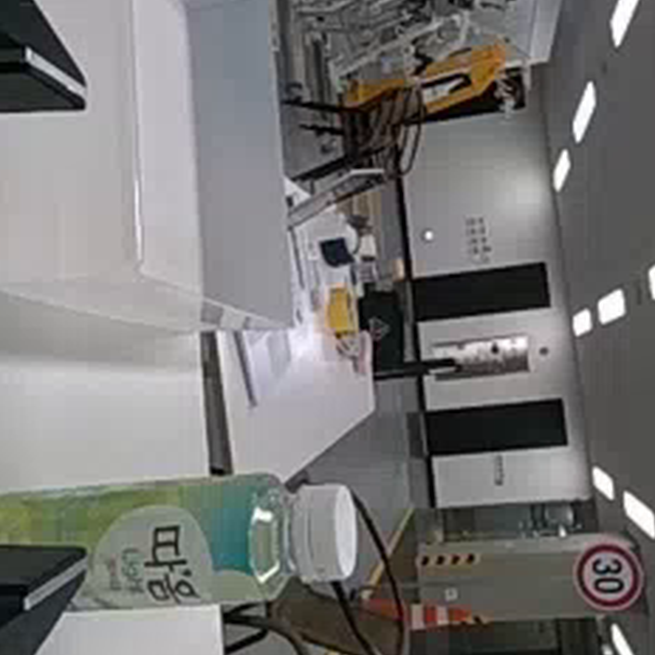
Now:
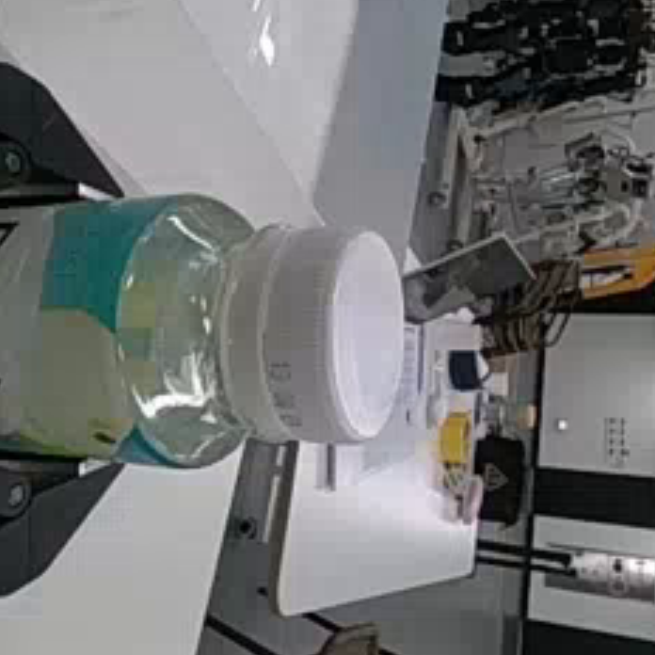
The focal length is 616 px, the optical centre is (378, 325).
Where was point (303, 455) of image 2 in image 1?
[228, 392]
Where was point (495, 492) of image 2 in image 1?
[382, 340]
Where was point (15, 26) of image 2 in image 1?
[9, 284]
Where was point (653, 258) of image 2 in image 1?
[488, 61]
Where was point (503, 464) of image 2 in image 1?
[385, 315]
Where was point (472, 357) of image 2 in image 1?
[341, 242]
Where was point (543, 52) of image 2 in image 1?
out of view
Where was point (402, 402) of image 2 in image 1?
[291, 305]
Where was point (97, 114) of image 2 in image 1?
[70, 303]
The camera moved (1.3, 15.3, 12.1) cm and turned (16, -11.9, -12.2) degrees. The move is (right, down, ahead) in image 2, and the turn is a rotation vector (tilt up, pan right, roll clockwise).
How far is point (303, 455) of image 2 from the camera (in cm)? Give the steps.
In image 1: (228, 392)
Lens distortion: small
Without the rotation = (228, 392) rotated by (-16, 11.9, 12.2) degrees = (323, 549)
Disparity in y = 549 - 455 = 94 px
Pixels from centre = 549 - 325 = 224 px
Depth = (focal length · move down - pixels from centre · move ahead) / disparity = (616 · 15.3 - 224 · 12.1) / 94 = (9424.8 - 2710.4) / 94 = 6714.4 / 94 = 71.4 cm
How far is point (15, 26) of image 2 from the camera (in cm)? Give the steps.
In image 1: (9, 284)
Lens distortion: small
Without the rotation = (9, 284) rotated by (-16, 11.9, 12.2) degrees = (162, 395)
Disparity in y = 395 - 26 = 369 px
Pixels from centre = 395 - 325 = 70 px
Depth = (focal length · move down - pixels from centre · move ahead) / disparity = (616 · 15.3 - 70 · 12.1) / 369 = (9424.8 - 847) / 369 = 8577.8 / 369 = 23.2 cm
